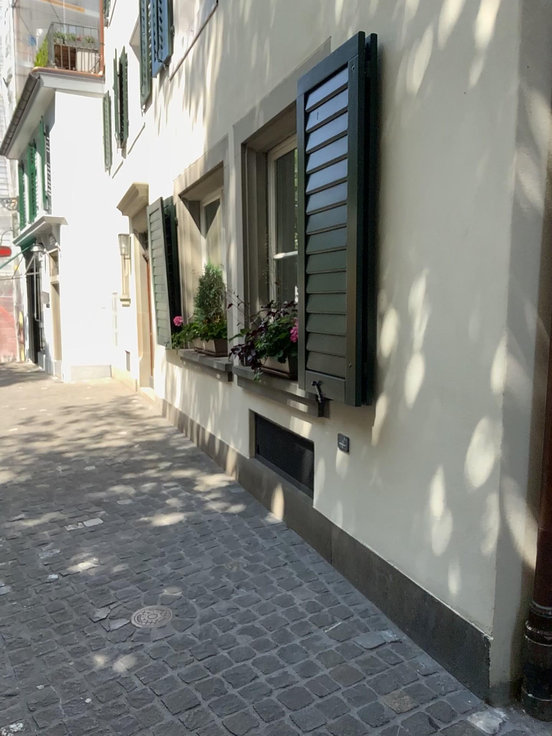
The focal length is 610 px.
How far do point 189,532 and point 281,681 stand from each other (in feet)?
5.07

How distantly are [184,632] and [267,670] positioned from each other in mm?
452

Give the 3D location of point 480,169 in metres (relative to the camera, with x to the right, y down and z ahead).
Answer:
(0.66, -0.64, 2.00)

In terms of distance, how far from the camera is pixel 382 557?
8.85 feet

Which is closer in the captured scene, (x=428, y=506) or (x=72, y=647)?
(x=428, y=506)

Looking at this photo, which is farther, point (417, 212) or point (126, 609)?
point (126, 609)

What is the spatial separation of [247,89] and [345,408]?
92.5 inches

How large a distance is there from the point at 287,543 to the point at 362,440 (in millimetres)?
976

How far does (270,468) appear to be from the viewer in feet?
13.5

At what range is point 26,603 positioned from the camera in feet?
9.50

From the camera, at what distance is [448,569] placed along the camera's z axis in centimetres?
224

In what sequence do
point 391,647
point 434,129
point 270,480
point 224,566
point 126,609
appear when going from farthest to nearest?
point 270,480 > point 224,566 > point 126,609 > point 391,647 > point 434,129

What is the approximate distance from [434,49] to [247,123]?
2048mm

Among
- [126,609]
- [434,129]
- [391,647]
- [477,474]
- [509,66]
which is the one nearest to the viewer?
[509,66]

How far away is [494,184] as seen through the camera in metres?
1.94

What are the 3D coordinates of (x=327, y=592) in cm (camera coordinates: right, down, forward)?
(24, 105, 286)

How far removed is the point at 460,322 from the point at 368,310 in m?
0.60

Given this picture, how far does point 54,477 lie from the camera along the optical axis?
4941 mm

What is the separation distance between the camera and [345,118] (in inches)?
105

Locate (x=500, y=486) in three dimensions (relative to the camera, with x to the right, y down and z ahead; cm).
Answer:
(73, 39, 201)

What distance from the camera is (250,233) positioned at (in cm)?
433

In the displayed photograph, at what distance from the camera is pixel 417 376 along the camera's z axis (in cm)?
239

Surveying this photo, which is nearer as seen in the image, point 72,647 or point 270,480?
point 72,647
